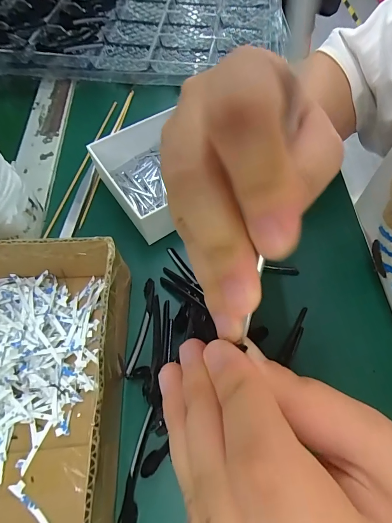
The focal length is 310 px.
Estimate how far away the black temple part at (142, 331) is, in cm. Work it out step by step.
Endpoints: (152, 279), (129, 377)
True size ≈ 7.9 cm
Apparent size = √((152 - 129)² + (377 - 279)²) = 101 px
Distance from the camera = focal length × true size / apparent size = 310 × 7.9 / 101 = 24.2 cm
